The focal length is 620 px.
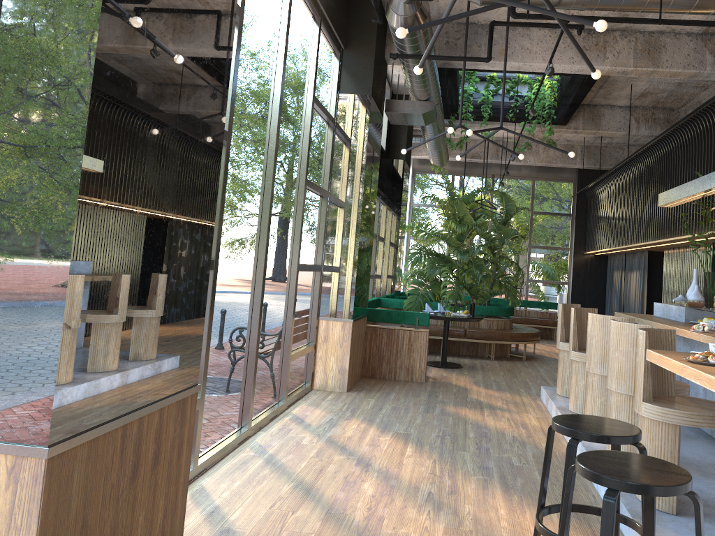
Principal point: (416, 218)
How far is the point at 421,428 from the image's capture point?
5.38 meters

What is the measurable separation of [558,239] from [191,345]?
12.8m

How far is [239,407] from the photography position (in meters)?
4.67

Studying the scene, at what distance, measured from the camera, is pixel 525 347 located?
1032cm

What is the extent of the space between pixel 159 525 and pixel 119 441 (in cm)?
59

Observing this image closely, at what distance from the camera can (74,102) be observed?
1891 mm

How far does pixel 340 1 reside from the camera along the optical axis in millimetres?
6603

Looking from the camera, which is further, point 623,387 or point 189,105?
point 623,387

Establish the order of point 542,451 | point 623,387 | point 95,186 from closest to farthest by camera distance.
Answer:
1. point 95,186
2. point 623,387
3. point 542,451

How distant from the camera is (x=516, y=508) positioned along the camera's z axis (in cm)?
370

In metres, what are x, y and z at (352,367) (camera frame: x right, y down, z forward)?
(-0.71, 1.67, 6.95)

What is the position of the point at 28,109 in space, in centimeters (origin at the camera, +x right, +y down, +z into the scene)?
(-119, -33, 190)

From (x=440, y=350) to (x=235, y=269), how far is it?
6575 millimetres

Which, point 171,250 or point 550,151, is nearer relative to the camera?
point 171,250

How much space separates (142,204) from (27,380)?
682mm

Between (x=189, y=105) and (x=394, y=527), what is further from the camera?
(x=394, y=527)

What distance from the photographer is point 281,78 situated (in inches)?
195

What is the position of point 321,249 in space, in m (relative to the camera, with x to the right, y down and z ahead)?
(-1.04, 0.34, 6.76)

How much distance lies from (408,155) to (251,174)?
6.93m

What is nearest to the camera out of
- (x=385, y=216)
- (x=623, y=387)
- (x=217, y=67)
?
(x=217, y=67)

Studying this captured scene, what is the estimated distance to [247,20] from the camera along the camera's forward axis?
14.0 ft

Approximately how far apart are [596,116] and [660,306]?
4737mm

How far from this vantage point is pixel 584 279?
14.4 m
